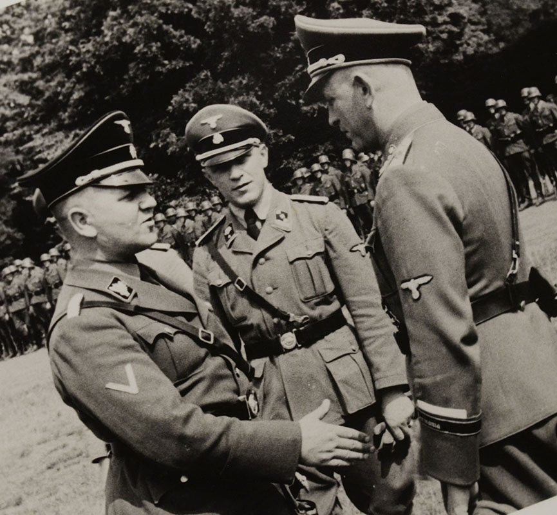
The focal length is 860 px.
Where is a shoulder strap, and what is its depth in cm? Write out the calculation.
Location: (176, 324)
Edge pixels: (87, 300), (249, 364)
Apparent span = √((249 - 87)² + (364 - 300)²) = 174 px
Physical span ≈ 37.6 cm
Depth = focal length · physical span / apparent span = 860 · 37.6 / 174 = 185.8 cm
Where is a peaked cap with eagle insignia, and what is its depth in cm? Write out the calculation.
Location: (92, 161)
Edge pixels: (24, 187), (132, 141)
Apparent span = √((132 - 24)² + (187 - 141)²) = 117 px
Physical span ≈ 25.6 cm
Depth = focal length · physical span / apparent span = 860 · 25.6 / 117 = 188.2 cm
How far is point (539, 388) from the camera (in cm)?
178.1
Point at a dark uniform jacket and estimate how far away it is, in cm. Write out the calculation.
Location: (313, 289)
Edge pixels: (230, 212), (361, 409)
Apparent span = √((361 - 230)² + (409 - 212)²) = 237 px
Physical span ≈ 64.5 cm
Depth = focal length · physical span / apparent span = 860 · 64.5 / 237 = 234.1 cm
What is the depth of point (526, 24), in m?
2.54
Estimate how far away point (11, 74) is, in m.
2.60
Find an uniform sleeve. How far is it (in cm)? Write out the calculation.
Location: (434, 316)
Edge pixels: (411, 169), (460, 483)
Apparent span = √((460 - 411)² + (483 - 169)²) = 318 px
Physical span ≈ 61.9 cm
Depth = focal length · physical span / apparent span = 860 · 61.9 / 318 = 167.4 cm
